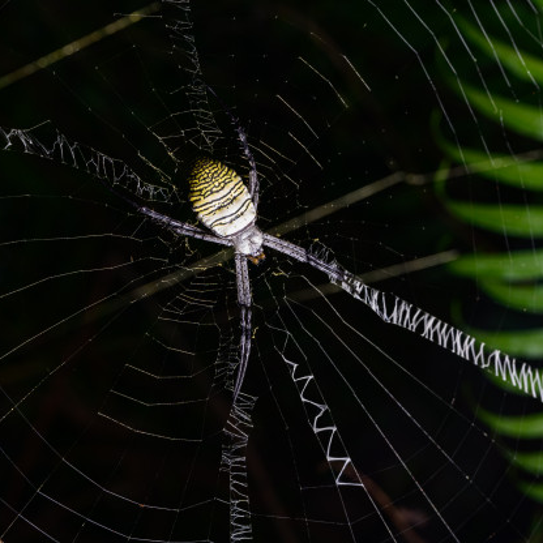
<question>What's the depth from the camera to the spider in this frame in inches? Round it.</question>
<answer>8 inches</answer>
